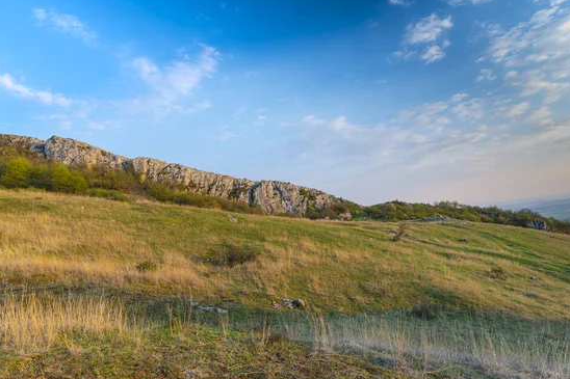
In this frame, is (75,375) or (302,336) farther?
(302,336)

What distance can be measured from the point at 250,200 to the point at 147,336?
6357cm

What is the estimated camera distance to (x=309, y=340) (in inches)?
165

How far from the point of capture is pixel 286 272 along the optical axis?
42.4 feet

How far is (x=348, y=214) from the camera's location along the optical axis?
5673 cm

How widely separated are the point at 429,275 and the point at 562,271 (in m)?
15.7

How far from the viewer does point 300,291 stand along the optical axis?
1107cm

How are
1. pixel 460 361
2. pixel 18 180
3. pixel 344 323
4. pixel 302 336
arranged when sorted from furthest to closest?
1. pixel 18 180
2. pixel 344 323
3. pixel 302 336
4. pixel 460 361

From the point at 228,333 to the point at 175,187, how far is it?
205ft

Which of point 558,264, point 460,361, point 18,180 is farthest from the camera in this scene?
point 18,180

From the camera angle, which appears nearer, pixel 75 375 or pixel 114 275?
pixel 75 375

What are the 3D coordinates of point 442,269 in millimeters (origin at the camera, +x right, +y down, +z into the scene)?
(9256, 4757, 16386)

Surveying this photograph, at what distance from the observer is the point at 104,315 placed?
478 cm

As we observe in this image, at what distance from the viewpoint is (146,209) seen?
22.6 m

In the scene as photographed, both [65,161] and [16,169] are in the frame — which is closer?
[16,169]

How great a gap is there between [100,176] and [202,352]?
56.6 meters

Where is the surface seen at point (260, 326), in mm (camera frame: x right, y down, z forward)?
(-582, 3229, 6342)

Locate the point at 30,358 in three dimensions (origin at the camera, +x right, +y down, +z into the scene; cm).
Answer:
(-252, 168, 260)

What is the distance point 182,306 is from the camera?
23.4ft

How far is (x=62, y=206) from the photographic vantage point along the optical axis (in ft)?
64.6

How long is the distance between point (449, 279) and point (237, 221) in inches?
598

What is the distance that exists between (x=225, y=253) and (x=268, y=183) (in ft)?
186

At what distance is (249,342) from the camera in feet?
12.0
